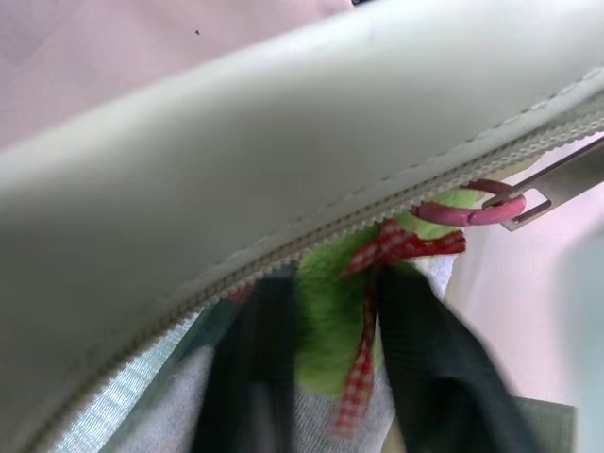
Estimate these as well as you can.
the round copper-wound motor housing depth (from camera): Not visible
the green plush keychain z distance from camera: 0.08 metres
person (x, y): No person in this image
